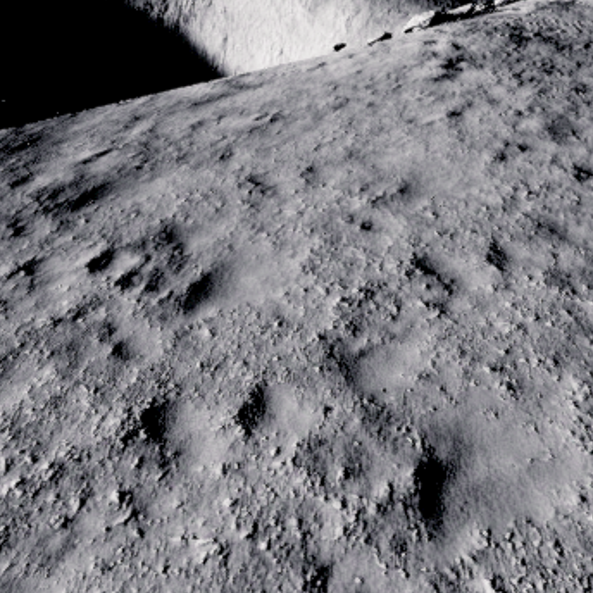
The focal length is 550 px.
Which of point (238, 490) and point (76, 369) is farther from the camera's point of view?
point (76, 369)

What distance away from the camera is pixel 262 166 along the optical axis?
10801 mm

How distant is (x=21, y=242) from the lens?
911 cm

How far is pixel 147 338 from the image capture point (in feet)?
22.4

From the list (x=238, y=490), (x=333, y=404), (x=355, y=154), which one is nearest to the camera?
(x=238, y=490)

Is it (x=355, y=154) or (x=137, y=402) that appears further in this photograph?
(x=355, y=154)

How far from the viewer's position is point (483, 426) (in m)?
5.29

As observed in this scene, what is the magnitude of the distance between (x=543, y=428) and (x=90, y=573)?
4224 mm

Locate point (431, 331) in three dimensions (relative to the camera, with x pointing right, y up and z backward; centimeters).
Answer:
(160, -42, -647)

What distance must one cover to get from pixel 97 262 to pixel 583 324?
264 inches

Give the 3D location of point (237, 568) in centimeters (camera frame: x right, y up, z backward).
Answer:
(-47, -218, -438)

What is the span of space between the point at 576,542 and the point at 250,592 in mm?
2593

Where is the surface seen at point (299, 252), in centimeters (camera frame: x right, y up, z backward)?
(5, 64, -813)

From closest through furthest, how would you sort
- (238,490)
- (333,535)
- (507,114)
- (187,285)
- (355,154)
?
(333,535)
(238,490)
(187,285)
(355,154)
(507,114)

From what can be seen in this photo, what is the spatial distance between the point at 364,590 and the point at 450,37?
1859 centimetres

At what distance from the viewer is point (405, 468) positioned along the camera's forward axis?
500 centimetres

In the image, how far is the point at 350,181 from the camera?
992 centimetres

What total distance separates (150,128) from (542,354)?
10528 mm

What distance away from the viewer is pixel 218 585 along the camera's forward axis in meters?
4.27

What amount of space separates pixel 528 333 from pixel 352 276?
236cm

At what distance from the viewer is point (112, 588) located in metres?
4.32

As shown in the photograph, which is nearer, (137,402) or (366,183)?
(137,402)

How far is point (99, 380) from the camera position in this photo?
6.29 meters
